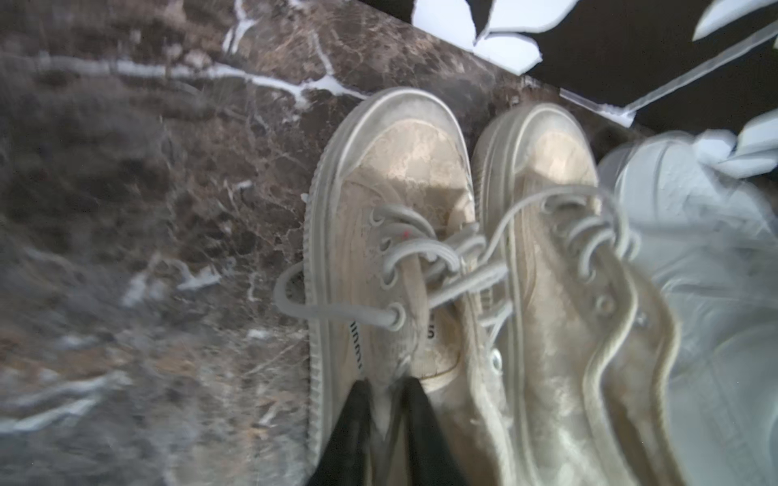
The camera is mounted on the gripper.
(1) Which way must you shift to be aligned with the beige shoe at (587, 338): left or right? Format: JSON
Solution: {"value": "right"}
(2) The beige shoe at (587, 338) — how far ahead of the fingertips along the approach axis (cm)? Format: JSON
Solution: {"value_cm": 2.9}
